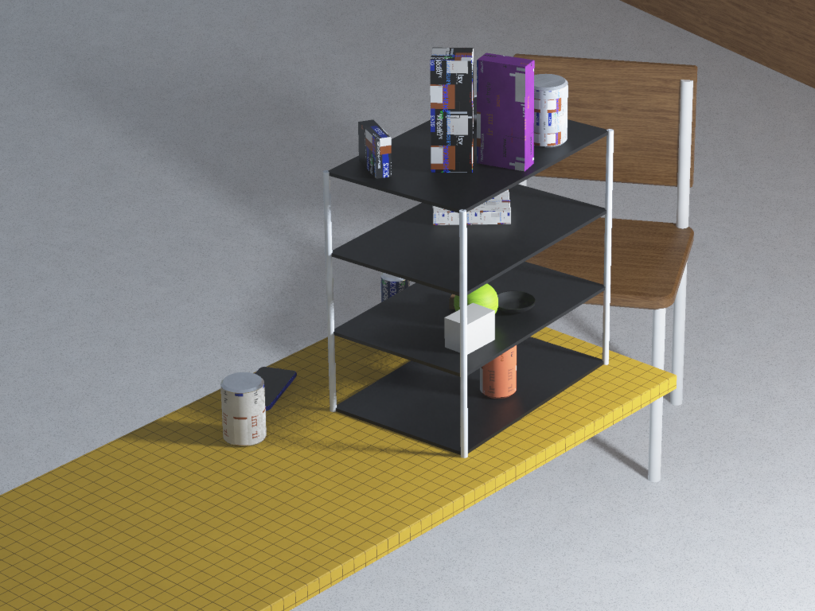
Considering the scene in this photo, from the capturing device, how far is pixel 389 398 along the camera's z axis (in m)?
4.691

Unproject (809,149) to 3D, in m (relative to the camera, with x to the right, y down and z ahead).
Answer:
(1.174, -0.457, 7.779)

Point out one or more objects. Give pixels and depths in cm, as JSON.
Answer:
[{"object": "box", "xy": [452, 110], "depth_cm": 440.9}]

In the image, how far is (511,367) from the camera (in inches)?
183.45

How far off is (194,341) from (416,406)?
82.63 inches

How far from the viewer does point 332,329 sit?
4.592m

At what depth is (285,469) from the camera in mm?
4475

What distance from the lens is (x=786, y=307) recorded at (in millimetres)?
6818

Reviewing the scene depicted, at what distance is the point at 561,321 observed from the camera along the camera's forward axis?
6.760m

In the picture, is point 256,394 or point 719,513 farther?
point 719,513

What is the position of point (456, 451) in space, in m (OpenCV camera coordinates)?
(0.083, 0.247, 4.515)

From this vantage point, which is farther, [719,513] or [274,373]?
[719,513]

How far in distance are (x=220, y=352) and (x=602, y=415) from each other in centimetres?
214.9

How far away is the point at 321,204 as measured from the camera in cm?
745.8

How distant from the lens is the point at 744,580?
5.621 meters

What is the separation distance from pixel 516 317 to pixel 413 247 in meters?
0.233

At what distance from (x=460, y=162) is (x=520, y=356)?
52.0 centimetres

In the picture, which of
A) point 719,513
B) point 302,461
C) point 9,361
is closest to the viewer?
point 302,461
